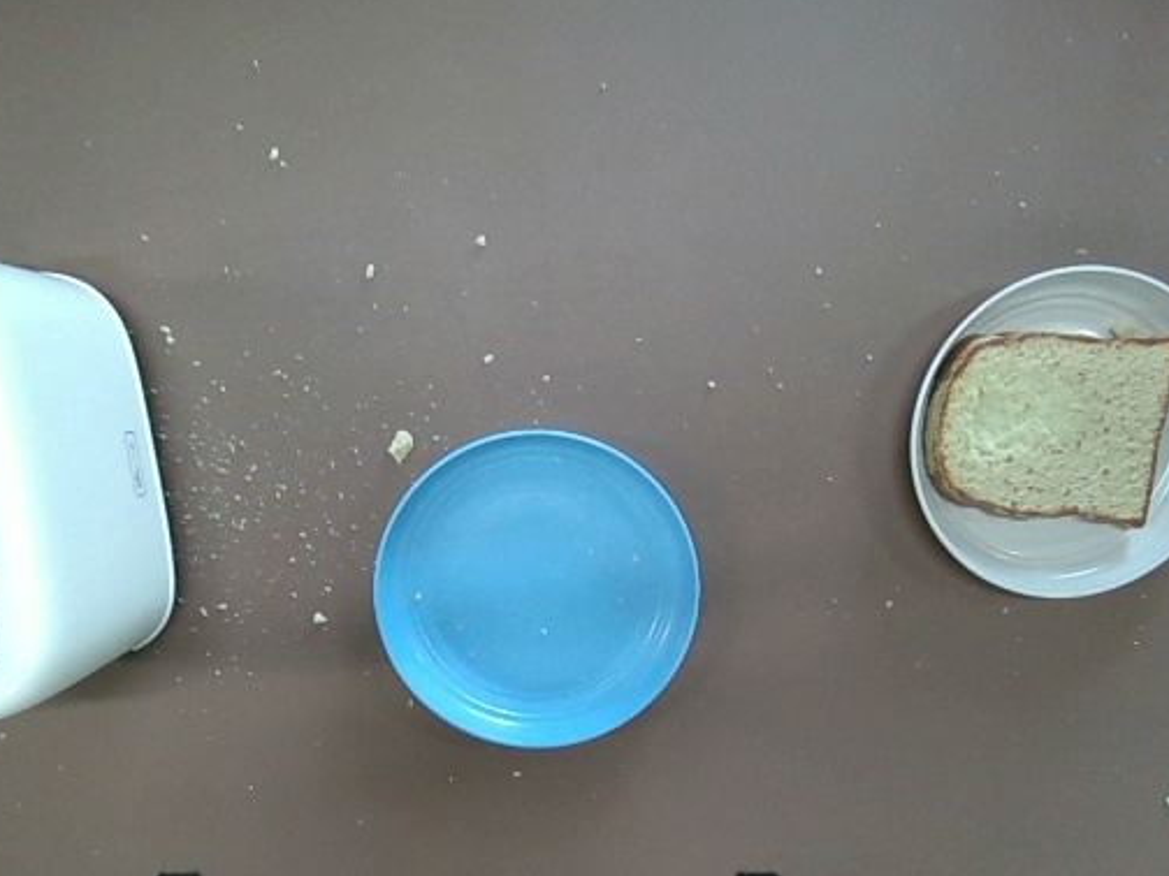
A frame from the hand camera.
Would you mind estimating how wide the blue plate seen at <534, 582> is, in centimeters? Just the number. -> 19.7
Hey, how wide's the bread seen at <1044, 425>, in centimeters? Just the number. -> 14.0
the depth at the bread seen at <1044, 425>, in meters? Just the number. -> 0.535
